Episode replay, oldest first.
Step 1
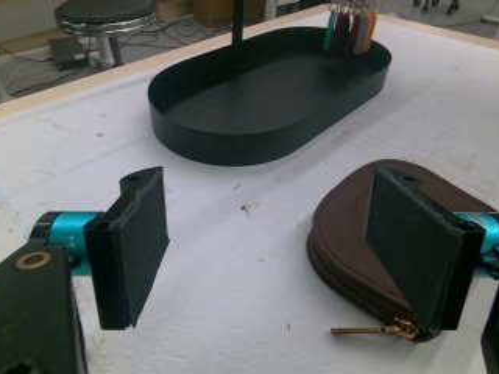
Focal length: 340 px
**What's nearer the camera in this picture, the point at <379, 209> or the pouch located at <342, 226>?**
the point at <379, 209>

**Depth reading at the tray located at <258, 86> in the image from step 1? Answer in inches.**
The tray located at <258, 86> in the image from step 1 sits about 14.8 inches away.

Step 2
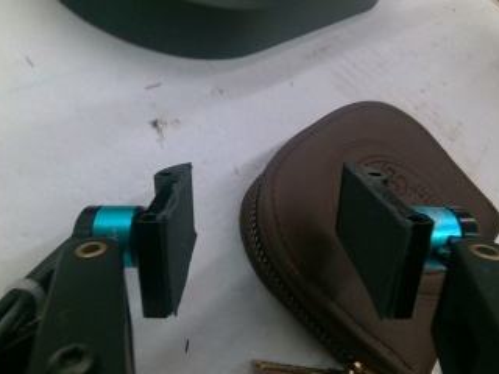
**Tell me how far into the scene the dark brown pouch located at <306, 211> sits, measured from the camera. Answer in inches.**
Looks like 4.5 inches.

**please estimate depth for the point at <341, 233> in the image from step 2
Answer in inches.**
Its depth is about 4.4 inches.

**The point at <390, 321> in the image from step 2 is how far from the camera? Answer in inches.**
Around 4.2 inches.

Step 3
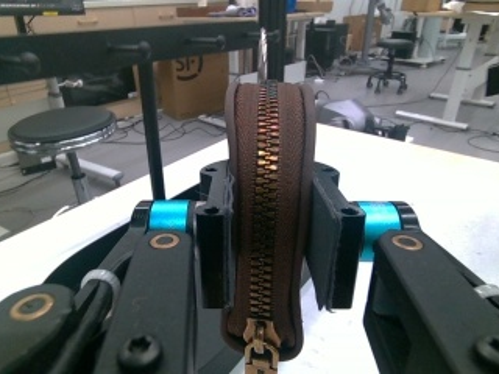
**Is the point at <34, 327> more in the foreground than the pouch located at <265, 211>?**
yes

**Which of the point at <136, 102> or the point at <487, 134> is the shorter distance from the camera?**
The closer one is the point at <487, 134>.

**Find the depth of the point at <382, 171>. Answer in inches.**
Around 18.3 inches.

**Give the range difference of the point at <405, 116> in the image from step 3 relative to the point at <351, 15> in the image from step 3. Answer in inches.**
That's about -56.1 inches.

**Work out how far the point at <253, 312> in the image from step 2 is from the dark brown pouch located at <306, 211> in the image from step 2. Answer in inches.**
The distance is about 1.6 inches.

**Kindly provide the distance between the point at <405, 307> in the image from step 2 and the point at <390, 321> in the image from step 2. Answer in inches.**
Somewhere around 1.3 inches.

